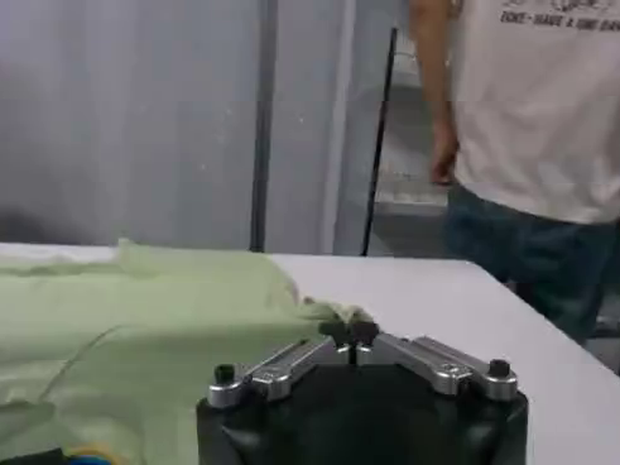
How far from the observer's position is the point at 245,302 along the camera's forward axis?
0.448 metres

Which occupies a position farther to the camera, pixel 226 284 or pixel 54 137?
pixel 54 137

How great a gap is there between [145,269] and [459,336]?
359 millimetres

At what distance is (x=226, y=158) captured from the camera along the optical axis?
179.0cm

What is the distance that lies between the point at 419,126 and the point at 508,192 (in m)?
0.912

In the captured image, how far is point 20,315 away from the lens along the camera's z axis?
38.8 cm

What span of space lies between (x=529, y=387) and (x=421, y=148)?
1337 millimetres

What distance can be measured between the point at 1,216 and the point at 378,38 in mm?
1620

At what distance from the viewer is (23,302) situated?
41.1 cm

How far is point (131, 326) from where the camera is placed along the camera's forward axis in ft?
1.259

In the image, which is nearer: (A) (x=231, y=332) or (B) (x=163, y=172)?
(A) (x=231, y=332)

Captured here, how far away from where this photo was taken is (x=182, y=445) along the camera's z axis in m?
0.267

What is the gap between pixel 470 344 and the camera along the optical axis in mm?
398

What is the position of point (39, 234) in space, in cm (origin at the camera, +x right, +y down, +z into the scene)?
(-111.3, 0.9, 179.3)

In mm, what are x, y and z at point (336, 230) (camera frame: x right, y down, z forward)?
(102, -6, 1576)

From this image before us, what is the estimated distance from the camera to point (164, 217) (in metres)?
1.830

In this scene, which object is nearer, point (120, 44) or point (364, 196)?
point (364, 196)

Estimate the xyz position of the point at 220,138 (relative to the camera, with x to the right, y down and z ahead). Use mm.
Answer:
(-367, -387, 1763)

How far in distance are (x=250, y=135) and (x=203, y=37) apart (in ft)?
1.329

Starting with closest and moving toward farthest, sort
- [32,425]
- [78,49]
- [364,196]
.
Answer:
[32,425] → [364,196] → [78,49]

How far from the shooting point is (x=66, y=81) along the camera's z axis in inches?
64.62

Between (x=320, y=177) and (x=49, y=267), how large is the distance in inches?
56.68

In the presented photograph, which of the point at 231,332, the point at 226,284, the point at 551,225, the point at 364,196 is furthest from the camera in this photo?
the point at 364,196
